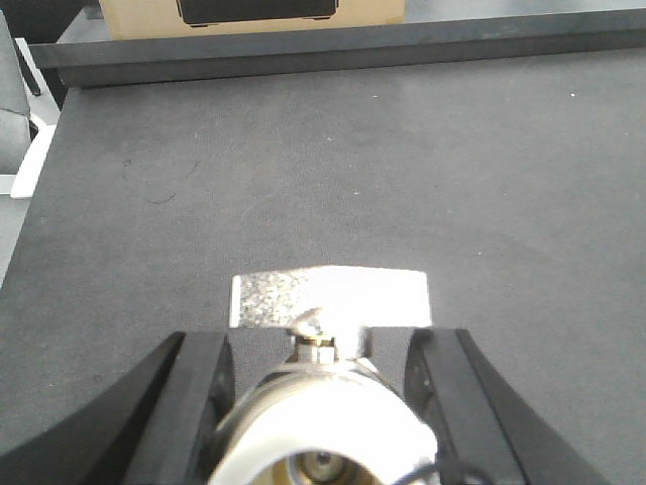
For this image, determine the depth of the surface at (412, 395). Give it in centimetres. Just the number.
10.8

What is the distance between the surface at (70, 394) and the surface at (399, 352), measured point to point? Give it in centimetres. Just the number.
32.1

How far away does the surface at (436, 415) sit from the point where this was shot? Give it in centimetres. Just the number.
8.8

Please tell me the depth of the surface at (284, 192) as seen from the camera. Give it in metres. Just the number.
0.667

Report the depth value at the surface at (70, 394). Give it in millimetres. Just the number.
485

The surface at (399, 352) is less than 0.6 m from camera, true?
Yes

